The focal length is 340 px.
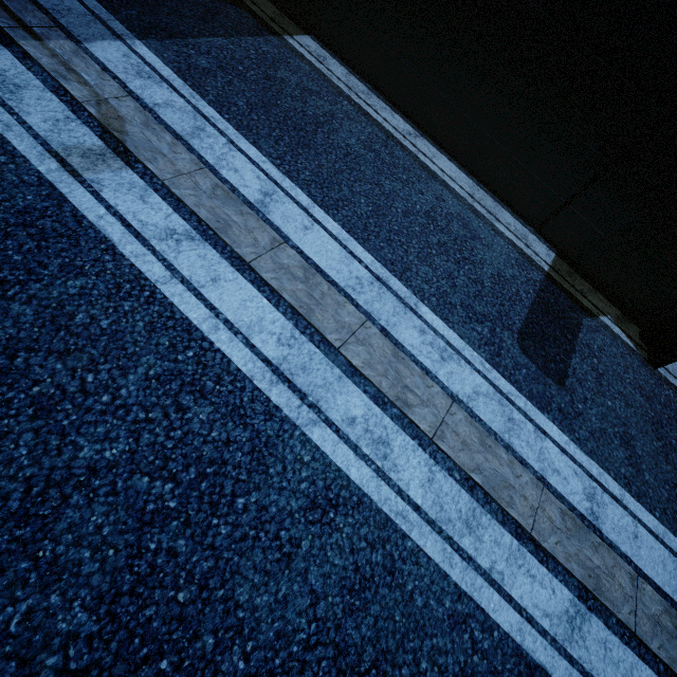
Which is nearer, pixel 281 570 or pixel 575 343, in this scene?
pixel 281 570

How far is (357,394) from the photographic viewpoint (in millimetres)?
3221

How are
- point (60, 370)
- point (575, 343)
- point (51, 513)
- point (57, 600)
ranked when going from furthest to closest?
point (575, 343), point (60, 370), point (51, 513), point (57, 600)

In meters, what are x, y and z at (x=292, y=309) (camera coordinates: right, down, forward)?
(-0.46, -0.29, 3.38)

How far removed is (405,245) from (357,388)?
230 centimetres

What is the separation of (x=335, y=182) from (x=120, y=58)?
2986mm

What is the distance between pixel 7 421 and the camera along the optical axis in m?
2.12

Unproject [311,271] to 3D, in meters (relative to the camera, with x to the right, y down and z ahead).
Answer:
(-0.29, -0.73, 3.67)

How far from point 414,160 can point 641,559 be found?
6.15 metres

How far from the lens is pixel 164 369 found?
2631 mm

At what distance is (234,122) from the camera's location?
442cm

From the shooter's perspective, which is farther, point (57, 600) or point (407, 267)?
point (407, 267)

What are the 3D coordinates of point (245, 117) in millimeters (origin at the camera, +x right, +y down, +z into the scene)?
(-1248, -2973, 4562)

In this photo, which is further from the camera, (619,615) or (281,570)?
(619,615)

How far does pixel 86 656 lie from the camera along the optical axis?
1793 mm

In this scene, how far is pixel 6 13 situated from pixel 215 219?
3400 millimetres

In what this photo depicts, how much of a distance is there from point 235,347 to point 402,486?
1.88 meters

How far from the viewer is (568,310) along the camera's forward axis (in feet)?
17.7

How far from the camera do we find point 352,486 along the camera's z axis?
9.05 ft

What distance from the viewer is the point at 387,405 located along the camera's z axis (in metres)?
3.29

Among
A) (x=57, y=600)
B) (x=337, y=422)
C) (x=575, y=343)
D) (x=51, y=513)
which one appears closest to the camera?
(x=57, y=600)

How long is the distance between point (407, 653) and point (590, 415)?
363cm

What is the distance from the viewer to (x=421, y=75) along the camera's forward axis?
5980mm
